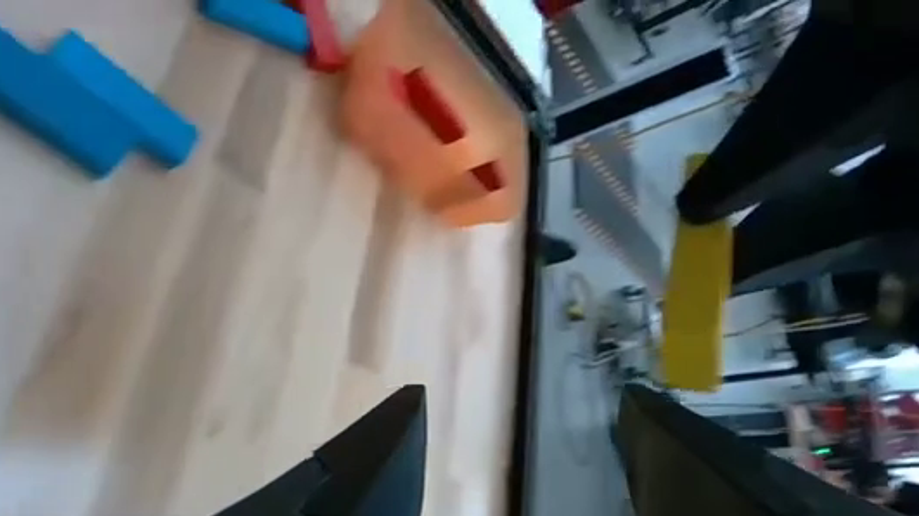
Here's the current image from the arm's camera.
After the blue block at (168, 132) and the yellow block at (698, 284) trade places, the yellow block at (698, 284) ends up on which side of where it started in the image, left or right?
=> Left
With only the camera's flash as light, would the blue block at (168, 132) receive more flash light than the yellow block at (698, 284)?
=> No
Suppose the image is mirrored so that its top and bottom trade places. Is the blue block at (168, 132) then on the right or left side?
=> Left
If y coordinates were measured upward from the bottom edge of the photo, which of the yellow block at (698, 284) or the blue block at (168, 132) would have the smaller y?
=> The yellow block
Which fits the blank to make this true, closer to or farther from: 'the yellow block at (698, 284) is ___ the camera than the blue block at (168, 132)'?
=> Closer to
